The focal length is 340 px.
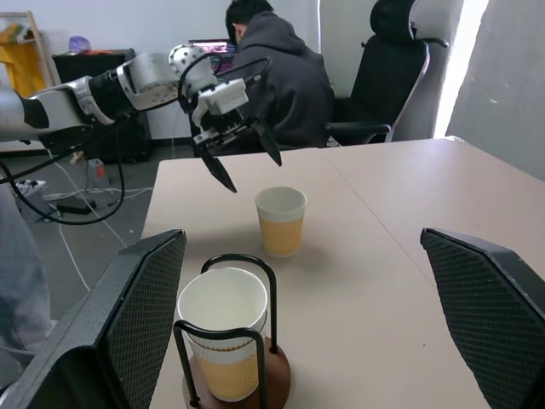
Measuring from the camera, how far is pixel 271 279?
291 millimetres

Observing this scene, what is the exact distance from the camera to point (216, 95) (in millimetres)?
412

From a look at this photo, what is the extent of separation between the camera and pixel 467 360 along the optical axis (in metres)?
0.082

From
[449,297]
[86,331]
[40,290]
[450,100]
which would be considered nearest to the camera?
[86,331]

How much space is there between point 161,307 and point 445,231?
81 millimetres

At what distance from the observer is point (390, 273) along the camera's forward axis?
43.6cm

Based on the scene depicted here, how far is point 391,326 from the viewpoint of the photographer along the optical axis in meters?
0.365

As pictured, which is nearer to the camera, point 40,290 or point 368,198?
point 368,198

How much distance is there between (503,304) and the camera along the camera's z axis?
0.226ft

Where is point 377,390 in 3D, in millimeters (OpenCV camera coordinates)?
(101, 172, 309)

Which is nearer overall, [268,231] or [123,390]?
[123,390]

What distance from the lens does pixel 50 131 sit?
0.431 meters

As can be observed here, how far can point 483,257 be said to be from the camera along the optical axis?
0.076 metres

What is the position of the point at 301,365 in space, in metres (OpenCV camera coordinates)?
(0.033, 0.158, 0.331)

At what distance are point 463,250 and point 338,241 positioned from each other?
1.370 feet

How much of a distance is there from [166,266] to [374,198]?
0.558 meters

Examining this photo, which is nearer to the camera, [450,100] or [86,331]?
[86,331]

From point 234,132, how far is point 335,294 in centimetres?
24.8

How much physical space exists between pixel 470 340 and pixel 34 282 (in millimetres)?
1062

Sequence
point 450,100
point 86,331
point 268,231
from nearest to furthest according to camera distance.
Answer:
point 86,331, point 268,231, point 450,100

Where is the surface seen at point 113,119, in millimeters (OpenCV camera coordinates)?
(-216, -119, 464)

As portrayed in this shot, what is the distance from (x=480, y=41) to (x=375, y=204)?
0.943m

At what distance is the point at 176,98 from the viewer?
46.9cm
